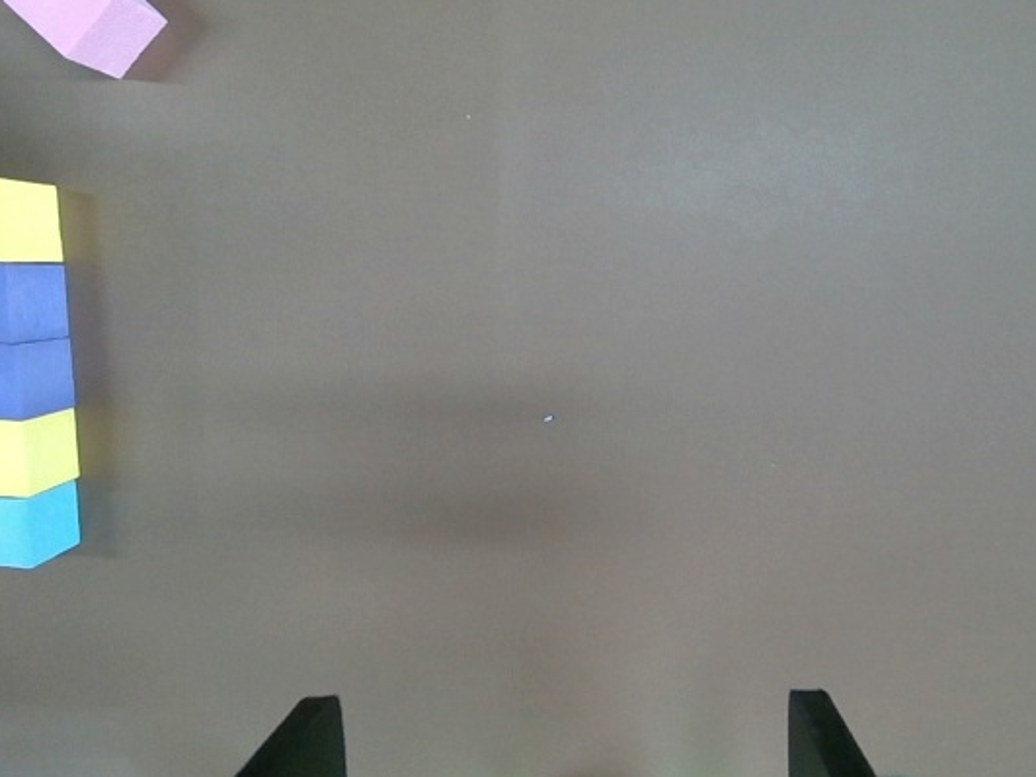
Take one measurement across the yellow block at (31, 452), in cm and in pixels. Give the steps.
Actual size ~ 5.9 cm
Opposite edges: (29, 421), (35, 493)
Size in pixels = sqrt((35 - 29)**2 + (493 - 421)**2) = 72 px
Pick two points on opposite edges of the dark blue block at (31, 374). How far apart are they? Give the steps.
Actual size ~ 5.8 cm
Opposite edges: (31, 342), (31, 416)
Size in pixels = 416 - 342 = 74 px
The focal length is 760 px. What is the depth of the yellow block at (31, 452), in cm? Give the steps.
Distance = focal length * actual size / size in pixels = 760 * 5.9 / 72 = 62.3 cm
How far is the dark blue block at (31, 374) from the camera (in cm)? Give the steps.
Distance = focal length * actual size / size in pixels = 760 * 5.8 / 74 = 59.6 cm
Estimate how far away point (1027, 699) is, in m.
0.699
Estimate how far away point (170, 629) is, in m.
0.685
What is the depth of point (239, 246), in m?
0.609
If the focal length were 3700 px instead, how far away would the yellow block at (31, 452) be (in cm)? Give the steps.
Distance = focal length * actual size / size in pixels = 3700 * 5.9 / 72 = 303.2 cm
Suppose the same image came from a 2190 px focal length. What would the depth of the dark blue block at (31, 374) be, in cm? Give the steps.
Distance = focal length * actual size / size in pixels = 2190 * 5.8 / 74 = 171.6 cm
